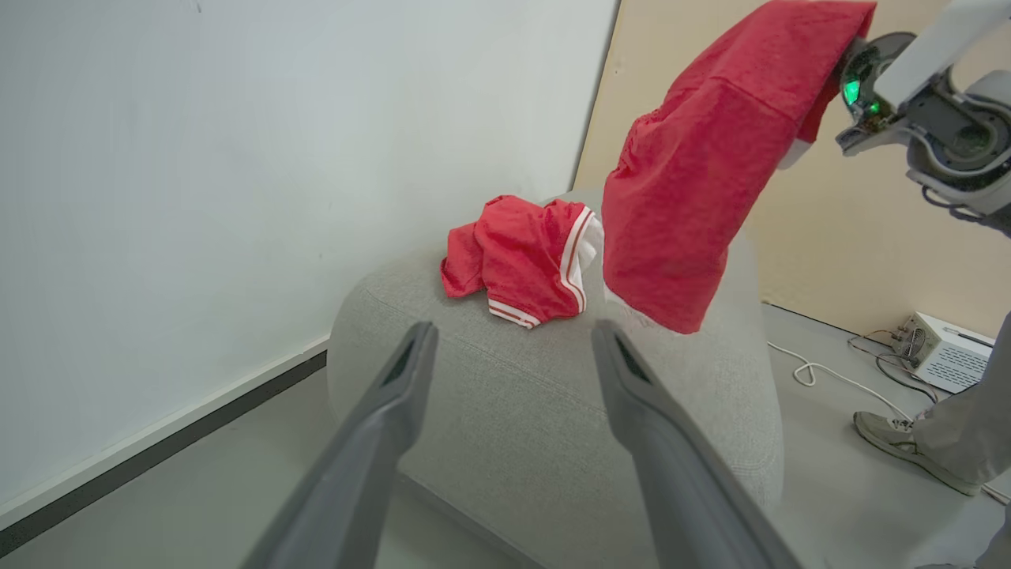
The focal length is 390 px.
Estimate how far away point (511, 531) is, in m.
0.444
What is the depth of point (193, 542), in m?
0.474
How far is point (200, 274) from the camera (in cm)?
51.4
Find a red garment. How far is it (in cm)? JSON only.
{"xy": [514, 251], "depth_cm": 45.8}
